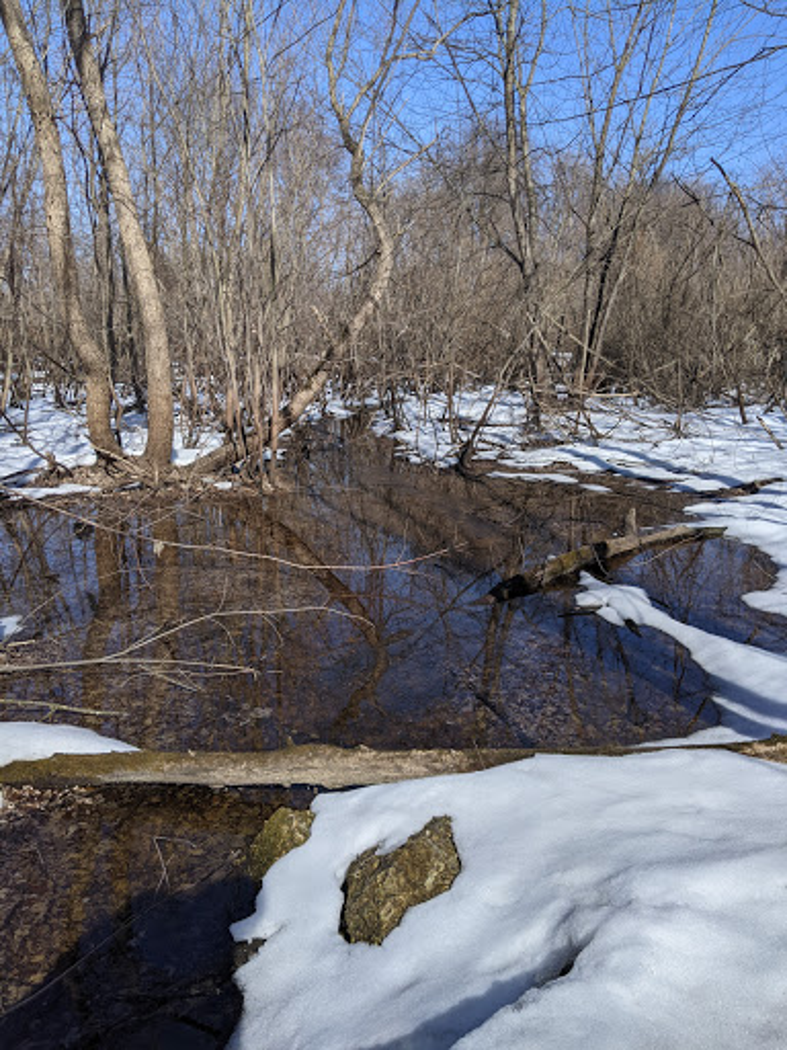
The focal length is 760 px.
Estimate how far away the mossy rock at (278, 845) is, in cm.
267.6
